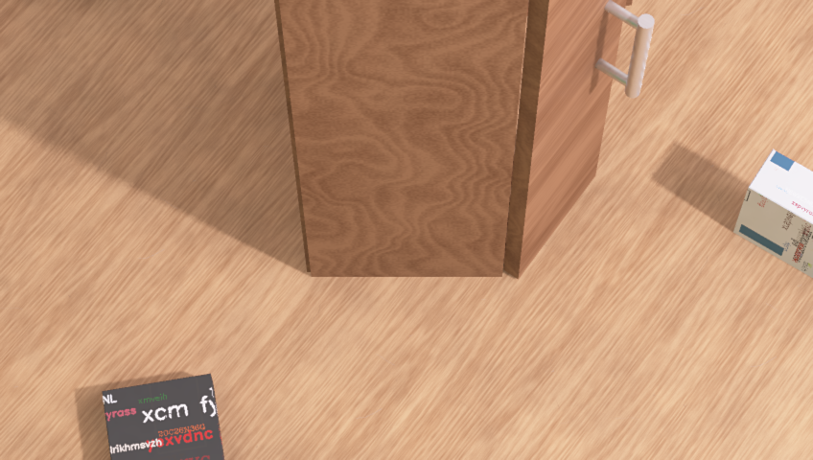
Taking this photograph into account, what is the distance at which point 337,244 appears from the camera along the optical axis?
1.806m

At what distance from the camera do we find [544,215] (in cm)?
180.5

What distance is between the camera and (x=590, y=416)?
1.826m

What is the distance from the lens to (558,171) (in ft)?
5.755

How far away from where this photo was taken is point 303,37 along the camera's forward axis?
1480 mm

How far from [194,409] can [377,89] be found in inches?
14.54

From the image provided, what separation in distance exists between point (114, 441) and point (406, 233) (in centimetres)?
27.3

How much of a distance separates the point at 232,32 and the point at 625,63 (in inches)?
12.85

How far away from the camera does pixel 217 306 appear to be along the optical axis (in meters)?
1.861

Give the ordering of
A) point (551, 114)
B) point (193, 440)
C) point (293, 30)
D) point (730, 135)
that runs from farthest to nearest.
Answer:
point (730, 135) > point (193, 440) > point (551, 114) > point (293, 30)

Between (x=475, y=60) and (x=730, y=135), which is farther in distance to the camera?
(x=730, y=135)

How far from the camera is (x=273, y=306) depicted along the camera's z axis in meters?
1.861

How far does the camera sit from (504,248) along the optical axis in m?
1.813

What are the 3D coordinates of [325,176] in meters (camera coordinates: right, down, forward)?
(-0.058, -0.038, 1.684)

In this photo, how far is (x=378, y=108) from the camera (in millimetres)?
1578

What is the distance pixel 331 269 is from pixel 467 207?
0.165 m

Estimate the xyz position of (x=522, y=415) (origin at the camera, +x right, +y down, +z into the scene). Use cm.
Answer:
(9.0, 14.4, 182.6)

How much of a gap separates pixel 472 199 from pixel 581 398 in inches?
8.15

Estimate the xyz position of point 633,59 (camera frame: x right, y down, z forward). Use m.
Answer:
(0.154, -0.116, 1.603)

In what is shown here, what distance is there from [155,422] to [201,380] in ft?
0.156

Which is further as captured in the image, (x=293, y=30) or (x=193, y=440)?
(x=193, y=440)

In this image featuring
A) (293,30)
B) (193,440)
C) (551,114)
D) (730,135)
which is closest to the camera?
(293,30)
